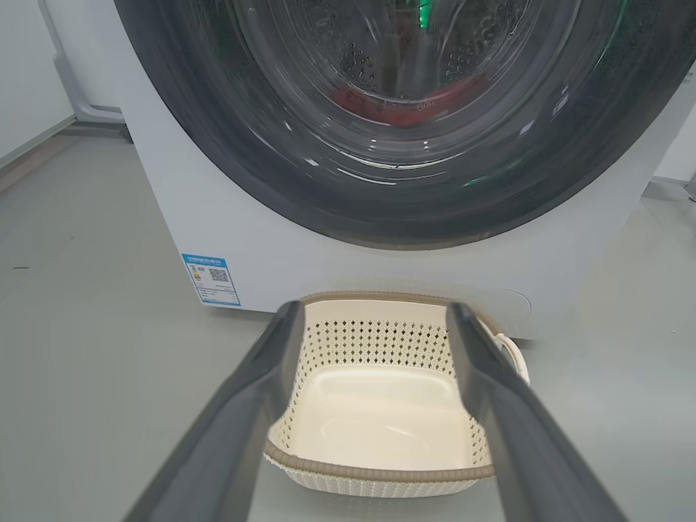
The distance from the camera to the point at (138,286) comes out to 68.2 cm.
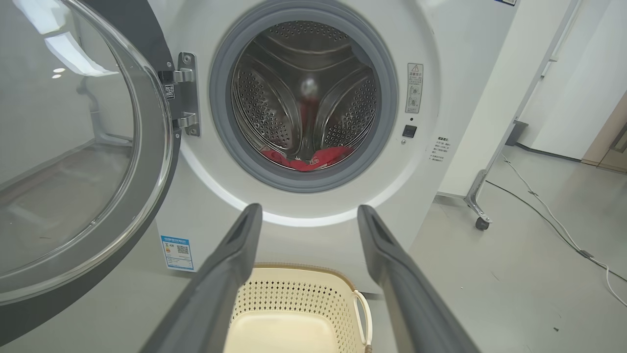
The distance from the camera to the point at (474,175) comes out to 112.1 cm.
